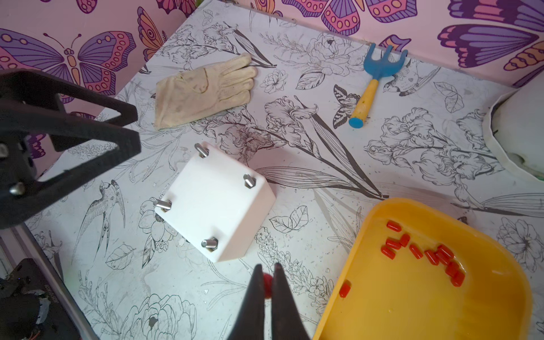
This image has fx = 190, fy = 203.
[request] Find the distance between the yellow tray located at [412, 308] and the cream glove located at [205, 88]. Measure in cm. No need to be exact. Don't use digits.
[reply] fifty-two centimetres
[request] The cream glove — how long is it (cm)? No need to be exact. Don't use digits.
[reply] twenty-four centimetres
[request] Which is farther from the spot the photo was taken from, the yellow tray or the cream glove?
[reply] the cream glove
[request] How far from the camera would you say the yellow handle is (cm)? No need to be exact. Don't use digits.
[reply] thirty-six centimetres
